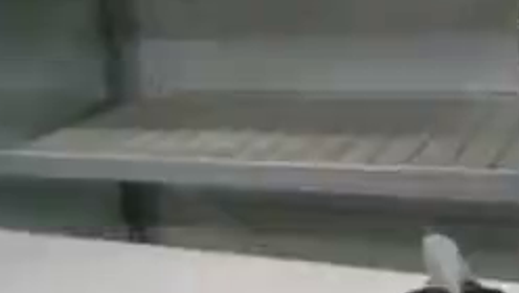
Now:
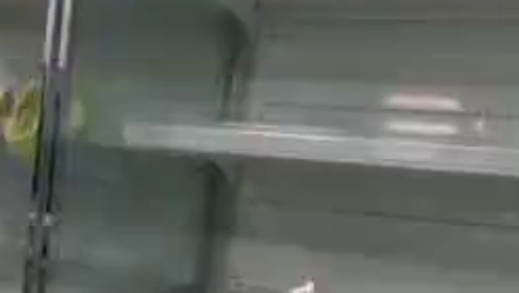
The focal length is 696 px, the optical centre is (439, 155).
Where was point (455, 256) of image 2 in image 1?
[384, 19]
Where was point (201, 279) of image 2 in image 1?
[115, 91]
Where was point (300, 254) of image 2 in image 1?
[216, 46]
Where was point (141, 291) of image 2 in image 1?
[40, 115]
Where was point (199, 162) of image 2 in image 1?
out of view
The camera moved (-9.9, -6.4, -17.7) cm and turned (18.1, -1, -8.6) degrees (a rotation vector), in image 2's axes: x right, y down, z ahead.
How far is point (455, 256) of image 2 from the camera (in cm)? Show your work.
Same point in image 1: (384, 19)
Lens distortion: small
Corrected for the turn = (384, 19) rotated by (-18.1, 1, 8.6) degrees = (401, 234)
Shift in x = 401 - 455 = -54 px
Pixels from centre = 401 - 439 = -38 px
Depth = (focal length × move right - pixels from centre × move ahead) / shift = (696 × (-9.9) - (-38) × (-17.7)) / (-54) = (-6890.4 - 672.6) / (-54) = -7563 / (-54) = 140.1 cm
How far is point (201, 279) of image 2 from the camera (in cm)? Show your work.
Same point in image 1: (115, 91)
Lens distortion: small
Corrected for the turn = (115, 91) rotated by (-18.1, 1, 8.6) degrees = (123, 265)
Shift in x = 123 - 201 = -78 px
Pixels from centre = 123 - 439 = -316 px
Depth = (focal length × move right - pixels from centre × move ahead) / shift = (696 × (-9.9) - (-316) × (-17.7)) / (-78) = (-6890.4 - 5593.2) / (-78) = -12483.6 / (-78) = 160.0 cm
